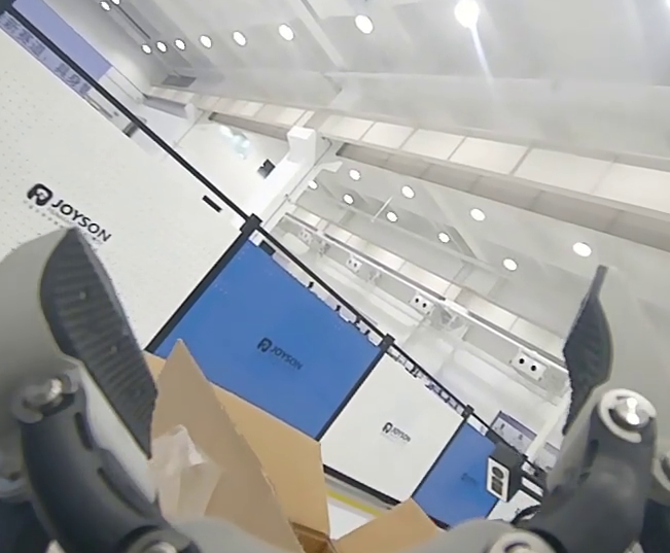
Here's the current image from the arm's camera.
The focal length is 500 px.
(1) How much farther from the camera is pixel x=366, y=199 than pixel x=663, y=198?
a. 17.3 feet
b. 24.3 feet
c. 12.3 feet
d. 8.7 feet
Solution: a. 17.3 feet
(2) In this picture, how far from the camera is pixel x=166, y=371?
a. 1.3 feet
b. 2.6 feet
Solution: a. 1.3 feet
(3) From the camera, how far is pixel x=355, y=472?
a. 25.5 feet
b. 12.6 feet
Solution: b. 12.6 feet
(4) Is pixel x=579, y=128 further away from the camera than pixel x=136, y=9?
a. Yes
b. No
Solution: b. No
